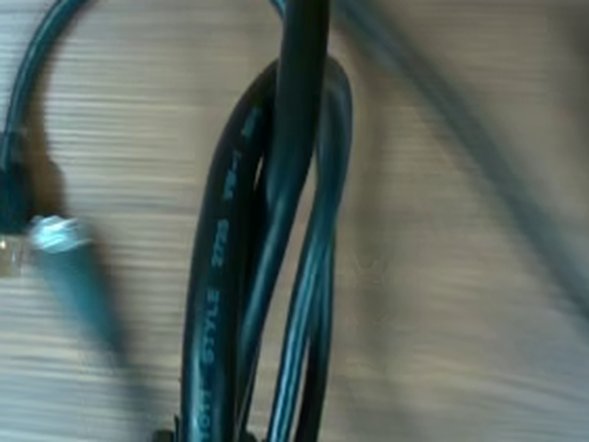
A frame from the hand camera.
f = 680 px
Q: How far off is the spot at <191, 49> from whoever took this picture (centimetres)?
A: ~17.9 cm.
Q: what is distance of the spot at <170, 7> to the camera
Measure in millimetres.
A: ~177 mm.
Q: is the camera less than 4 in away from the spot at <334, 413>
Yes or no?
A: No.
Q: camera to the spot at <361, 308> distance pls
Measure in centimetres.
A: ~19.1 cm.
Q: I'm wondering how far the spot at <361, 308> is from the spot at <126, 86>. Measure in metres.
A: ~0.088 m.
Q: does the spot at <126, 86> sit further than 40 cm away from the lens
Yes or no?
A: No.
